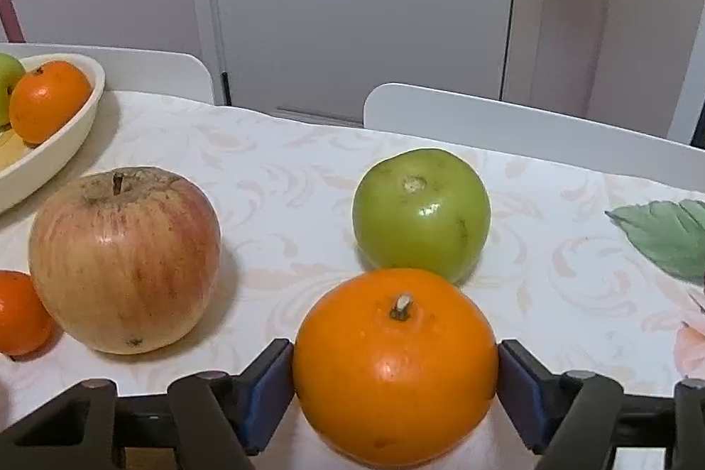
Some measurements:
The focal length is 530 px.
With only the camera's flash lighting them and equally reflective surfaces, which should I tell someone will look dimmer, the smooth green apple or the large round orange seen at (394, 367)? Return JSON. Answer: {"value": "the smooth green apple"}
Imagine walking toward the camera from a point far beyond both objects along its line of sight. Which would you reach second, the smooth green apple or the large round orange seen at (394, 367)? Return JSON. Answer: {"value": "the large round orange"}
